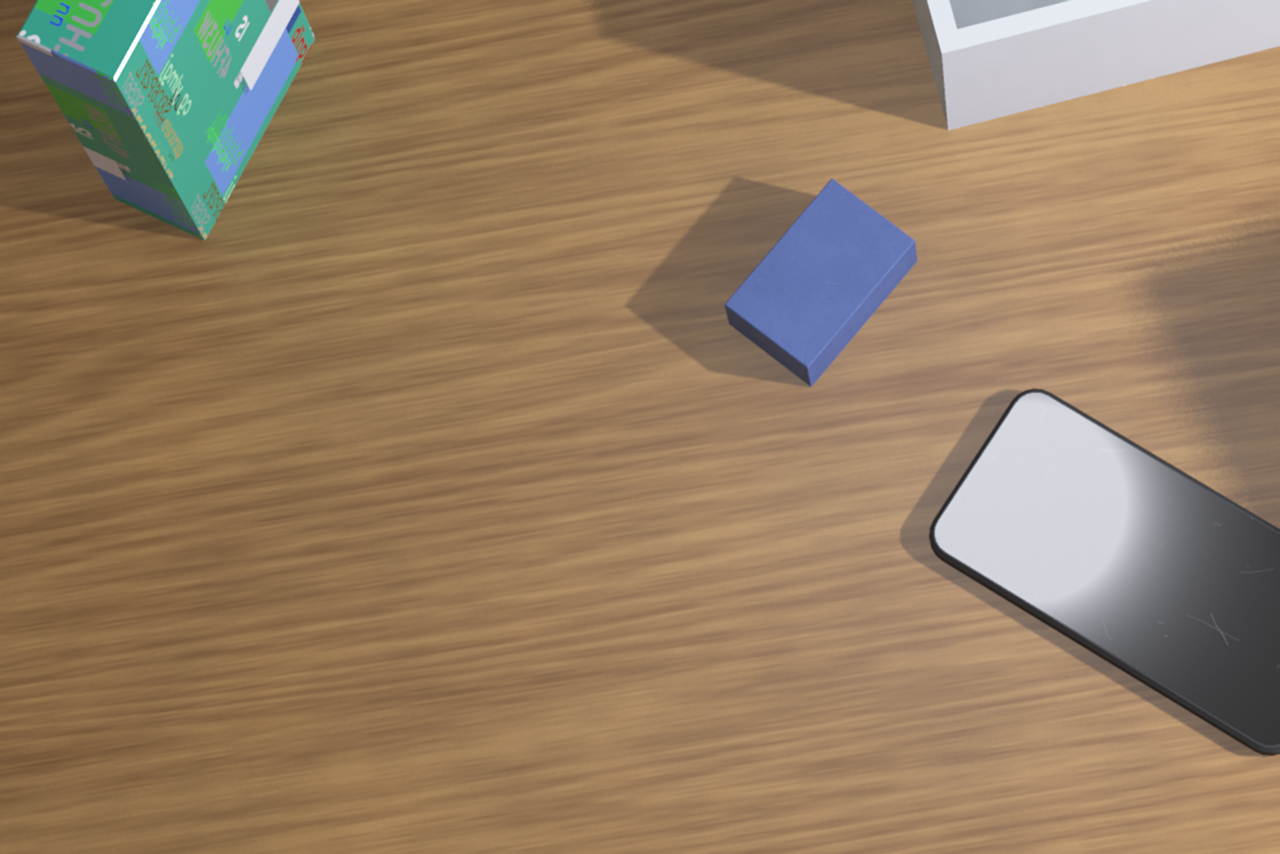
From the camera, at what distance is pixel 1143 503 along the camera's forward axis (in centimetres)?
157.8

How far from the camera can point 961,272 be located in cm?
161.6

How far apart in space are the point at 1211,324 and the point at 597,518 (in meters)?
0.222

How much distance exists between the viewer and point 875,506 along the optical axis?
1.595m

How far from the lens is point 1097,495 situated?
5.186ft

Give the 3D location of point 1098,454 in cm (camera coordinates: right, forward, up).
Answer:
(15.6, 158.5, -0.9)

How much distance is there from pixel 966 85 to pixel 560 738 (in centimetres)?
26.3

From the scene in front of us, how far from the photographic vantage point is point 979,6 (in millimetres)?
1640

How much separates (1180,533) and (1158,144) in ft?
0.470

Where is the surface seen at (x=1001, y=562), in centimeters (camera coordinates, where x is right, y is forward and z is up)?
(12.3, 157.7, -4.6)

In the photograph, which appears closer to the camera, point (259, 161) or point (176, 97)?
point (176, 97)

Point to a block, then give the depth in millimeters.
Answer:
(821,282), 1596 millimeters

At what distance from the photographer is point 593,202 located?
1.636 m

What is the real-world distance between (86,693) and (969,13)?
390 millimetres

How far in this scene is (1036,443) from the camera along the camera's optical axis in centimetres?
158.8

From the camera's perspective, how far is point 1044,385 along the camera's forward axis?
5.256 feet
